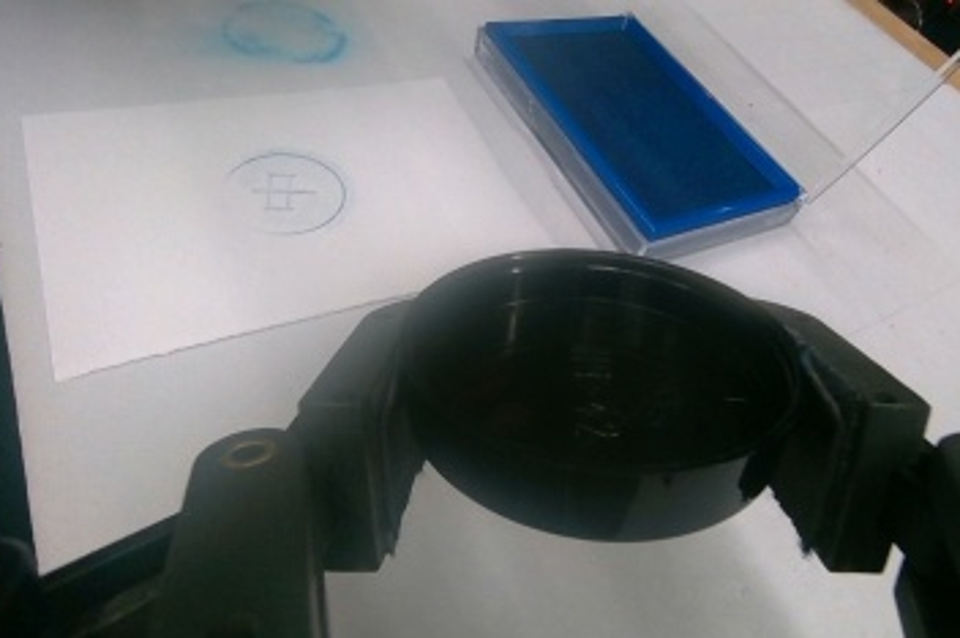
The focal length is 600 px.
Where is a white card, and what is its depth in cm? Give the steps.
Position in the image: (246, 214)
Opposite edges: (38, 250), (480, 141)
Size in the image = sqrt((480 - 38)**2 + (250 - 141)**2) = 455 px
Real size ~ 14.7 cm
Depth = focal length * real size / size in the image = 600 * 14.7 / 455 = 19.4 cm
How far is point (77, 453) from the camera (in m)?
0.138
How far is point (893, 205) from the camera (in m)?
0.284
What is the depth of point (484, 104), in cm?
25.2
